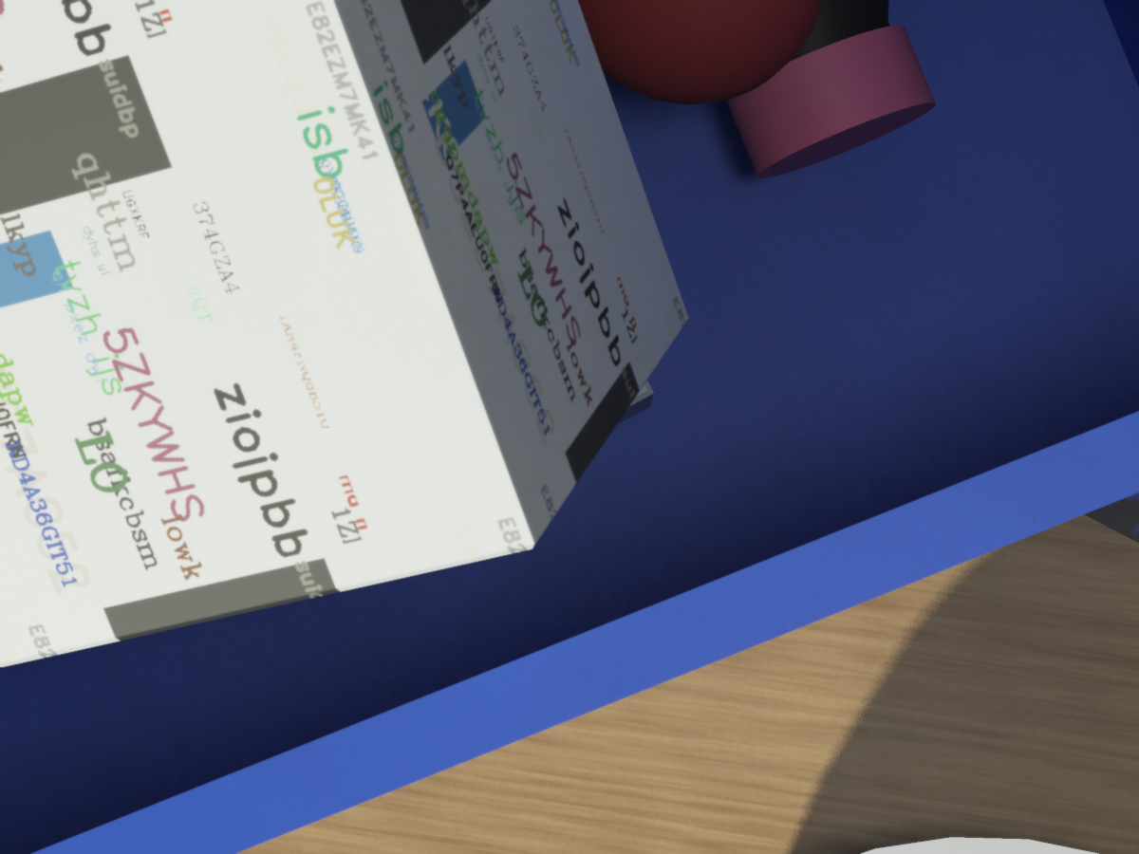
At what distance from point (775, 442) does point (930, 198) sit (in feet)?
0.155

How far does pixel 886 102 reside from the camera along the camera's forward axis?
551 millimetres

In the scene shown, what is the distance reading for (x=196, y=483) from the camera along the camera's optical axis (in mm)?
408

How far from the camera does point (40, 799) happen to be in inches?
22.97

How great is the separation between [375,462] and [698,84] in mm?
137

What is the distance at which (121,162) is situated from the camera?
395mm

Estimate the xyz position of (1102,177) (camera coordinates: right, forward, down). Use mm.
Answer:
(87, 590, -41)

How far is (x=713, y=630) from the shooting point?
418 mm

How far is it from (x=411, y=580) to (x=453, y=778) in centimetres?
3.3

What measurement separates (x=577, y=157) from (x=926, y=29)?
168 mm

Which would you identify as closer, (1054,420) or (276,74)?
(276,74)

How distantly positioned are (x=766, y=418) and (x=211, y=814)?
0.627ft

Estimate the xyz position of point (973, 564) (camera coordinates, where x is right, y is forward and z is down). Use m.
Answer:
(0.066, 0.589, 0.022)

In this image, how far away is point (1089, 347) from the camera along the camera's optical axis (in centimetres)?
58.8

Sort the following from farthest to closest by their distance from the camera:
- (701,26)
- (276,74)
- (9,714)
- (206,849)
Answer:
(9,714) > (701,26) > (206,849) > (276,74)

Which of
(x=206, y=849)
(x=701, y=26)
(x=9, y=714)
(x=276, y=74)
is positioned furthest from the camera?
(x=9, y=714)

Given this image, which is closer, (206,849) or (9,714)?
(206,849)

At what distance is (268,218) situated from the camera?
39.2 cm

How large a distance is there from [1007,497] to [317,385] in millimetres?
82

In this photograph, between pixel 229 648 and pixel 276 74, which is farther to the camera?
pixel 229 648

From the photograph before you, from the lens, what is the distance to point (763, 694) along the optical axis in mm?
588

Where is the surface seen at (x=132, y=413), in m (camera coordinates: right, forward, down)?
(-0.049, 0.406, -0.002)

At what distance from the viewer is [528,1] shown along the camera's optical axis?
1.422ft
